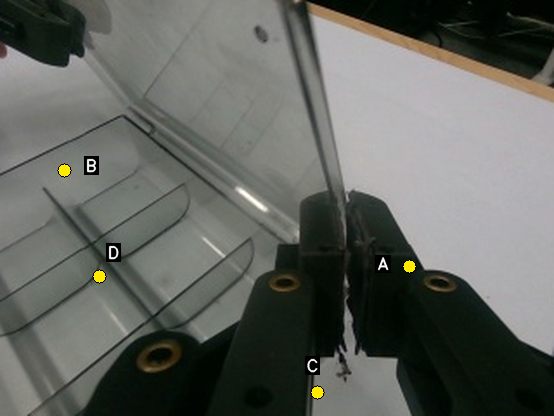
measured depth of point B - 281 mm
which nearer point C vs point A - point A
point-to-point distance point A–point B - 277 mm
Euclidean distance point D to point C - 134 mm
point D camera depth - 217 mm
